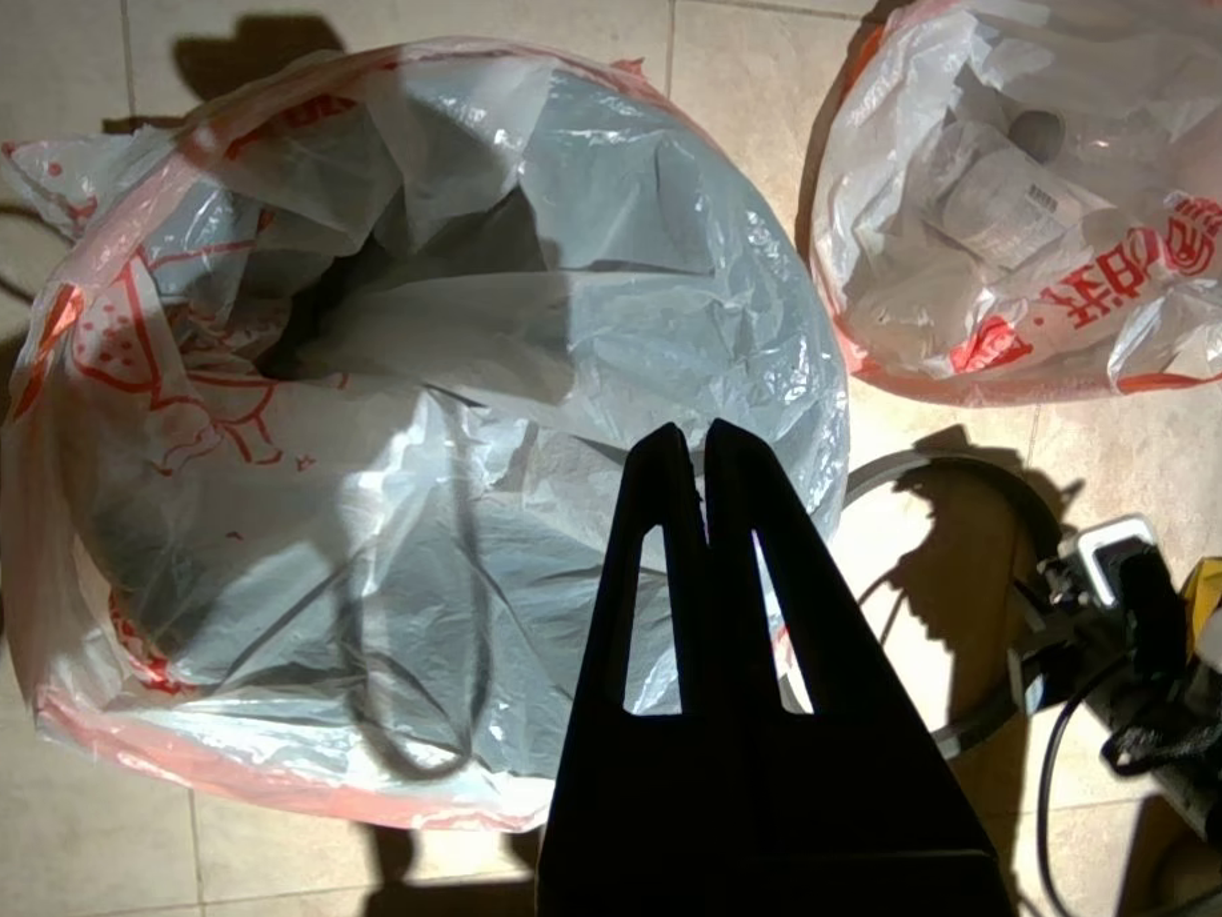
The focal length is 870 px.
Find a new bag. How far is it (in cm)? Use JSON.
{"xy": [407, 440], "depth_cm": 34.8}
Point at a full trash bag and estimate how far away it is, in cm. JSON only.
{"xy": [1073, 200], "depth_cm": 41.7}
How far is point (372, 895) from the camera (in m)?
0.632
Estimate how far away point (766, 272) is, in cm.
28.2
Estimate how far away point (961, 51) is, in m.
0.514
